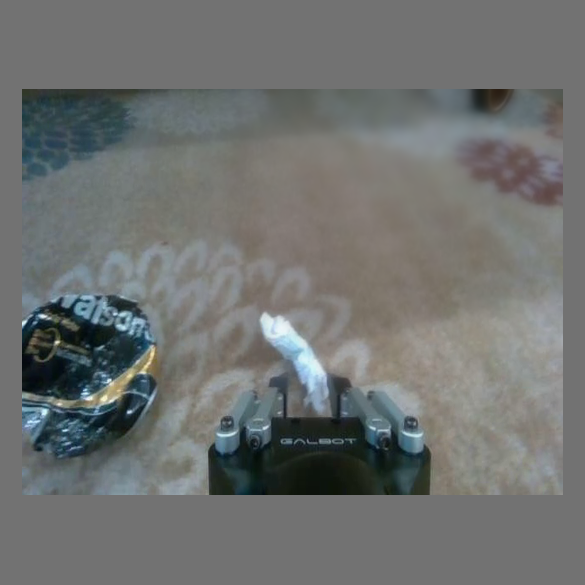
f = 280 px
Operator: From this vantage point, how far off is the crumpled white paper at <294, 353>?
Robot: 232 millimetres
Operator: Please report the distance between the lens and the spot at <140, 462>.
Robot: 193 millimetres
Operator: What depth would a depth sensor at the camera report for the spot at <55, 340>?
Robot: 191 millimetres
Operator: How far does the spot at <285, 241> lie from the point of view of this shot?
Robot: 345 millimetres
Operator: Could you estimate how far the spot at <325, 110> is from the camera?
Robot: 636 millimetres
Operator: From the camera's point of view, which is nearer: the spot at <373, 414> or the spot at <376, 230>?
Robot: the spot at <373, 414>
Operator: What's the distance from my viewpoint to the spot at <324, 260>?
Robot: 325 millimetres
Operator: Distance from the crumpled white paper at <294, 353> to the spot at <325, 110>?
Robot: 547 millimetres
